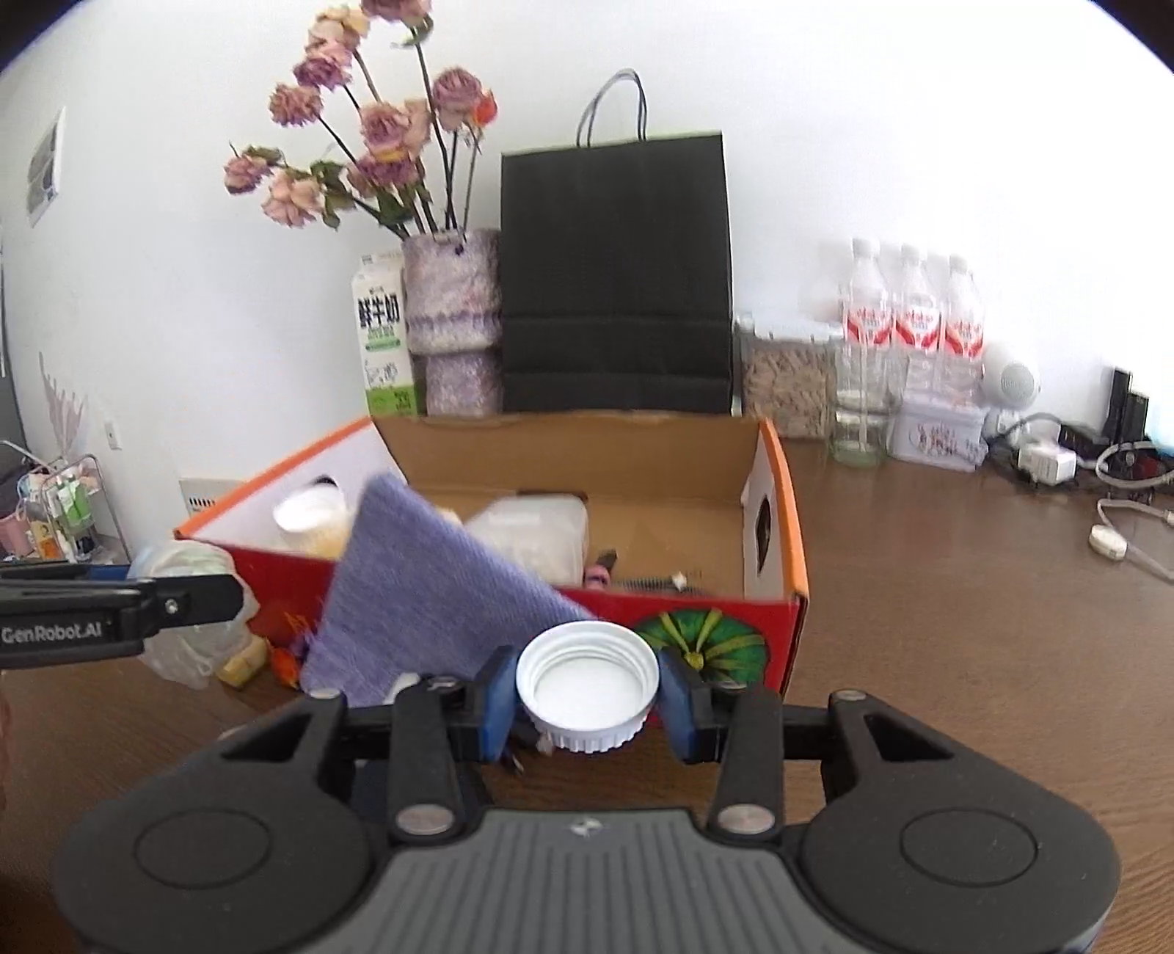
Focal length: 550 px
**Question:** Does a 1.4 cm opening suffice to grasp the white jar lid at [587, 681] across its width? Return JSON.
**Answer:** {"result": false}

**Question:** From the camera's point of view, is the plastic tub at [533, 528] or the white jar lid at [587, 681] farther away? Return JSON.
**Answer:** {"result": "plastic tub"}

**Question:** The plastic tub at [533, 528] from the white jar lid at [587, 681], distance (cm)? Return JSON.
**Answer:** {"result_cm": 15}

